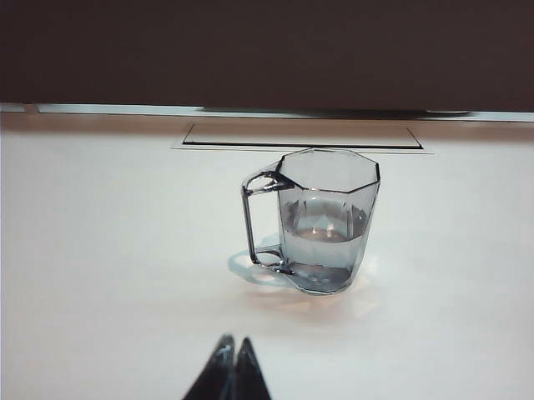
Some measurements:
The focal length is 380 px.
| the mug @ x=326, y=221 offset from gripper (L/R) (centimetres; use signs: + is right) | +4.6 |
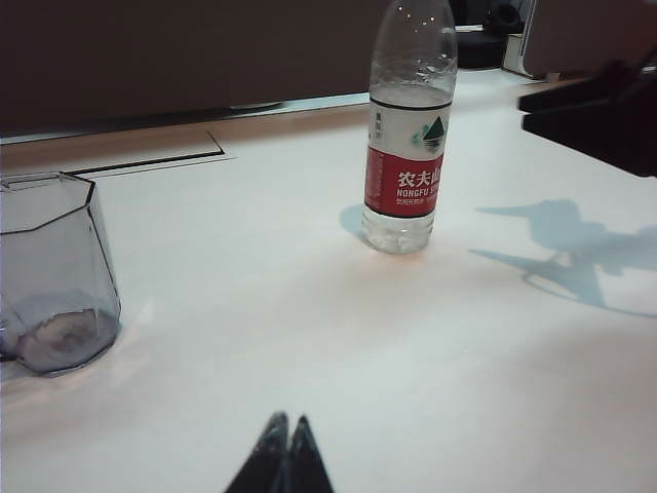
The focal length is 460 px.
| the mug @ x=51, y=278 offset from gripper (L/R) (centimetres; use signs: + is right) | -14.6 |
